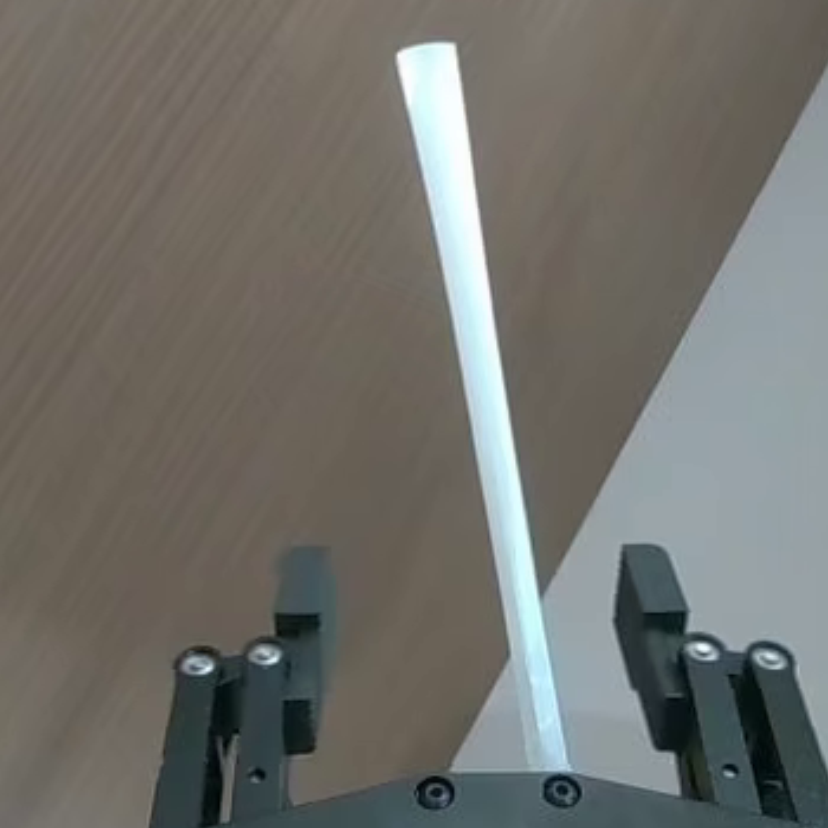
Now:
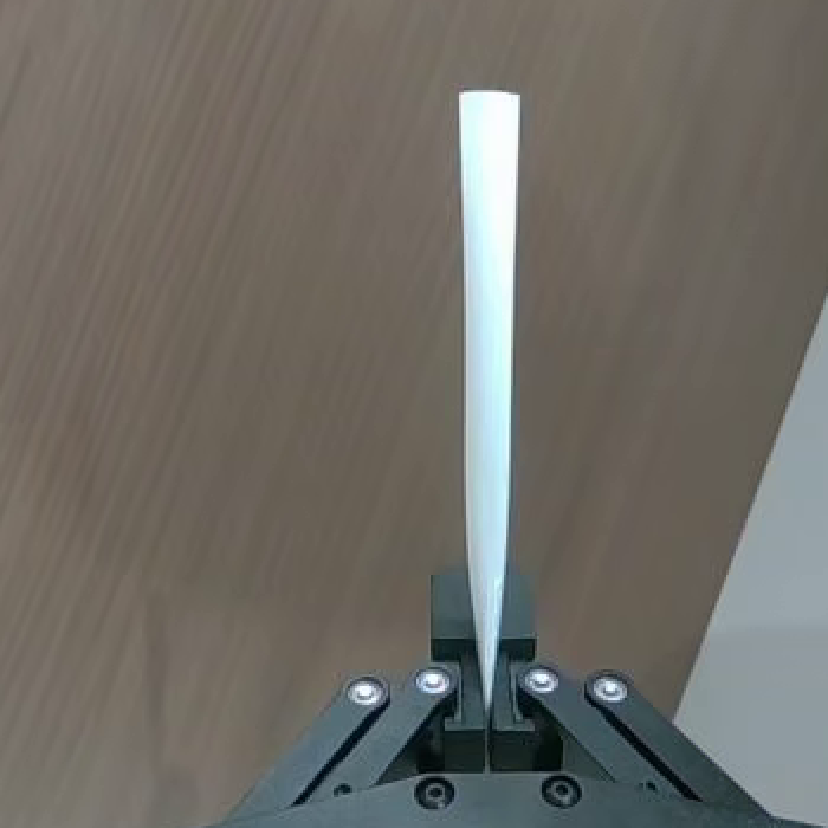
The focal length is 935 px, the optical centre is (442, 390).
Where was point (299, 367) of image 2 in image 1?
[159, 390]
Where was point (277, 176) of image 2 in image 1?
[181, 198]
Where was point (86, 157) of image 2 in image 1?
out of view
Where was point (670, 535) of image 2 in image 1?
[471, 609]
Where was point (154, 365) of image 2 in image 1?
[15, 362]
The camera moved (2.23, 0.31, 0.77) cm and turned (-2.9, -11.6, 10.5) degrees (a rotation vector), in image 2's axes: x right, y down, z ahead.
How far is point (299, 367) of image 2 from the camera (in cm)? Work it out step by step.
Match in image 1: (159, 390)
Lens distortion: small
With the camera's turn undone = (159, 390) rotated by (2.9, 11.6, -10.5) degrees = (356, 376)
Shift in x = 356 - 299 = 57 px
Pixels from centre = 356 - 442 = -86 px
Depth = (focal length × move right - pixels from centre × move ahead) / shift = (935 × 2.23 - (-86) × 0.77) / 57 = (2085.05 - (-66.22)) / 57 = 2151.27 / 57 = 37.7 cm
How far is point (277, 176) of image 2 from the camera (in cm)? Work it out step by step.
Match in image 1: (181, 198)
Lens distortion: small
With the camera's turn undone = (181, 198) rotated by (2.9, 11.6, -10.5) degrees = (340, 189)
Shift in x = 340 - 277 = 63 px
Pixels from centre = 340 - 442 = -102 px
Depth = (focal length × move right - pixels from centre × move ahead) / shift = (935 × 2.23 - (-102) × 0.77) / 63 = (2085.05 - (-78.54)) / 63 = 2163.59 / 63 = 34.3 cm
